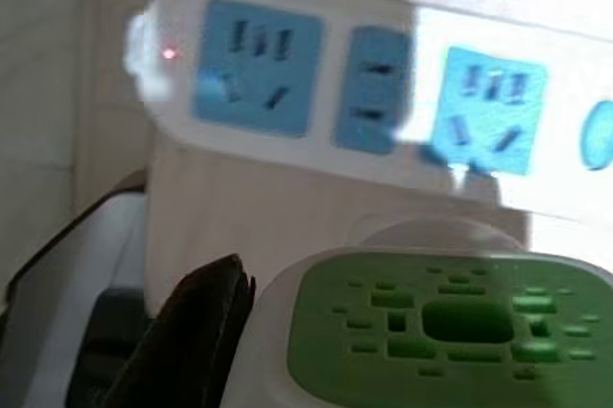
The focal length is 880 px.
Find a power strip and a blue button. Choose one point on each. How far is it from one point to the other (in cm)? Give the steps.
Power strip: at (364, 87), depth ~ 25.1 cm
Blue button: at (598, 144), depth ~ 25.6 cm
Offset across the image ~ 7.0 cm
Depth offset = 25.6 - 25.1 = 0.5 cm
Straight-line distance = sqrt(offset across the image**2 + depth offset**2) = sqrt(7.0**2 + 0.5**2) = 7.0 cm
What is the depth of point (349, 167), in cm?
25.8
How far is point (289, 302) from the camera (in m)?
0.092
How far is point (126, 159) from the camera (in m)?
1.162
